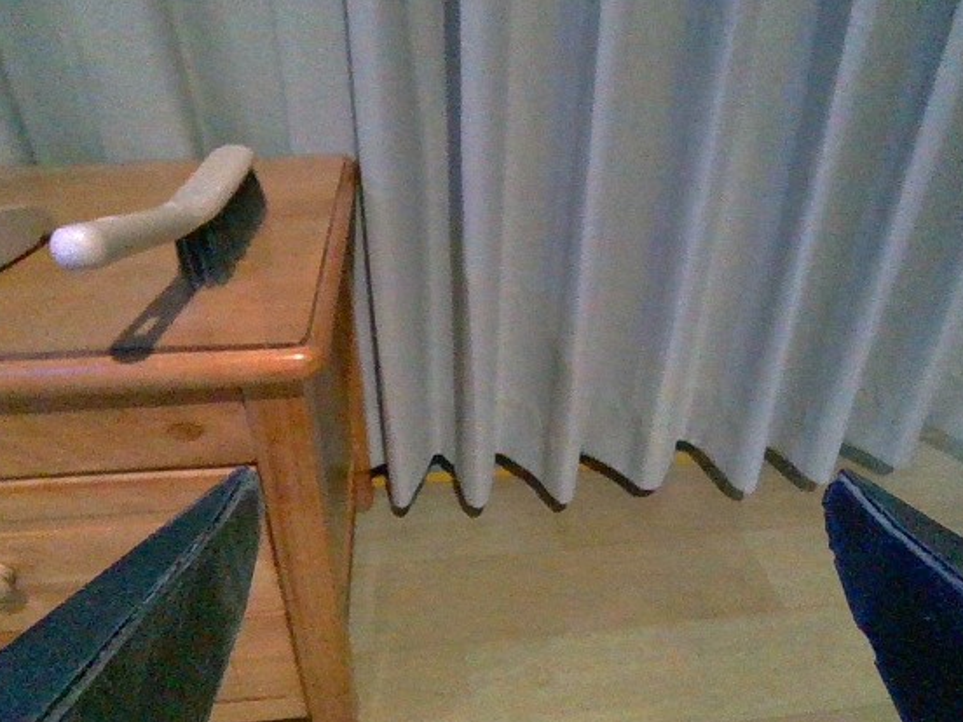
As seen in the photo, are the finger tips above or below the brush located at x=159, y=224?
below
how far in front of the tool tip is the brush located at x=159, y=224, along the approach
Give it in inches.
12.0
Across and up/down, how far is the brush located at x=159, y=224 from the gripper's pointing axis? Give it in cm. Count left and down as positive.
+19.7, +7.4
